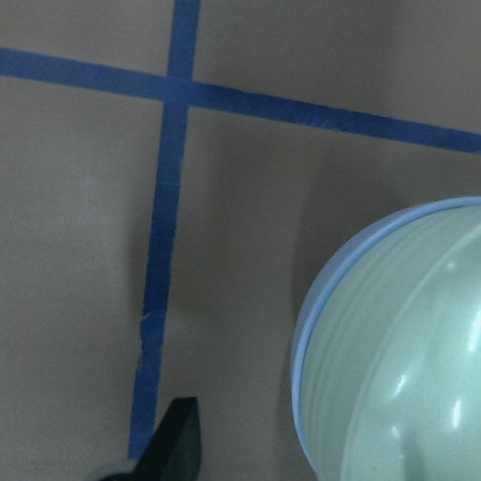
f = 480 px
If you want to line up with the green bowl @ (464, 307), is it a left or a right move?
right
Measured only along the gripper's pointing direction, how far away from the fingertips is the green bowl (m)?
0.072 m
